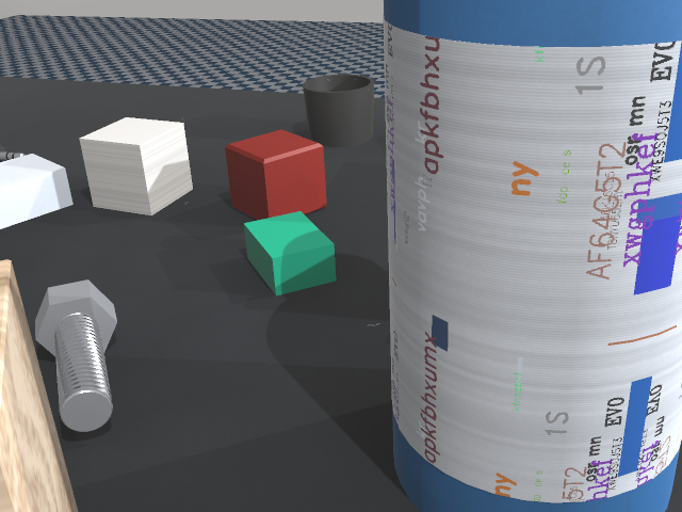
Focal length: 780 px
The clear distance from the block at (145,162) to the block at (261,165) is 27 millimetres.
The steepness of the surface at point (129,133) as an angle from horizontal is 0 degrees.
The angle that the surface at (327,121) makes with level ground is 86 degrees.
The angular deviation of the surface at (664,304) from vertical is 0 degrees.
